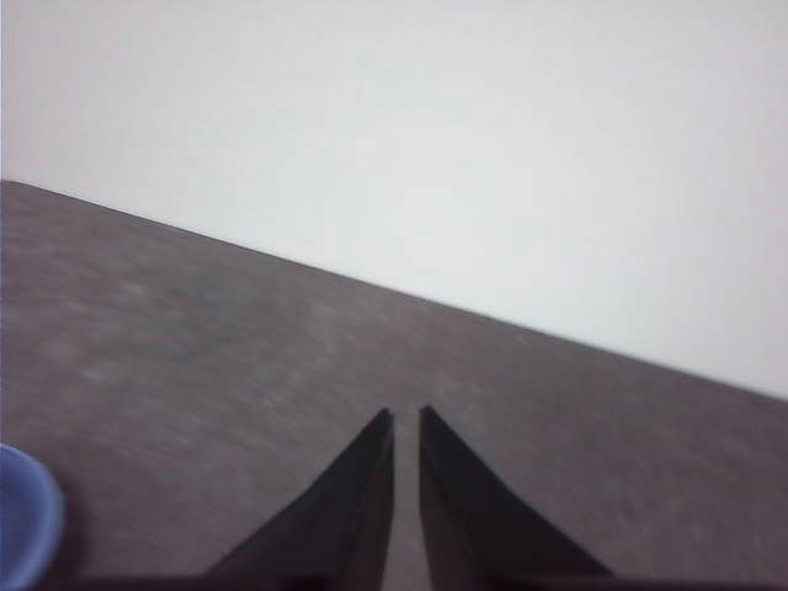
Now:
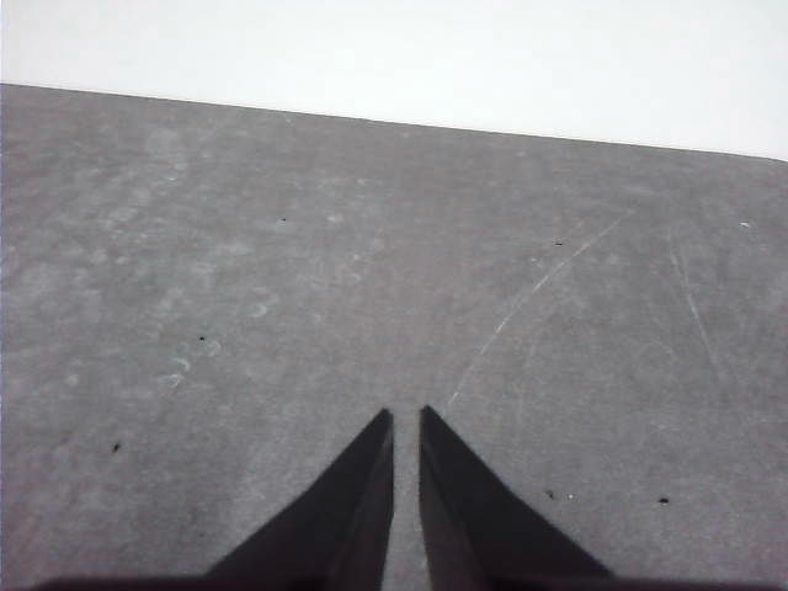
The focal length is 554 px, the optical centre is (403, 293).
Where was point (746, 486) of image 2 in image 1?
out of view
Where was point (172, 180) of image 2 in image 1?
[325, 366]
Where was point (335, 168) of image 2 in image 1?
[457, 372]
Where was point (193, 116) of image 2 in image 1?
[349, 294]
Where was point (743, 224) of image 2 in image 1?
out of view
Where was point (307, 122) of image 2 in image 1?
[440, 314]
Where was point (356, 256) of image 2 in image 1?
hidden
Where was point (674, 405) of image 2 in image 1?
out of view
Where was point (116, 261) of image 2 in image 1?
[274, 449]
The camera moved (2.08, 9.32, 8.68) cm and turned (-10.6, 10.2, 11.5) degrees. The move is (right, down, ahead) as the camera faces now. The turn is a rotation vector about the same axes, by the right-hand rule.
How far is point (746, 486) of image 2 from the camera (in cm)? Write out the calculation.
In image 1: out of view, so can't triangulate
Depth ~ 26.4 cm
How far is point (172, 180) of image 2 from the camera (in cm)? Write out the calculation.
In image 1: (325, 366)
Lens distortion: small
Corrected for the turn = (325, 366) rotated by (10.6, -10.2, -11.5) degrees = (229, 289)
Parallax in y = 289 - 180 = 109 px
Pixels from centre = 289 - 293 = -4 px
Depth = (focal length * move down - pixels from centre * move ahead) / parallax = (554 * 9.32 - (-4) * 8.68) / 109 = (5163.28 - (-34.72)) / 109 = 5198 / 109 = 47.7 cm
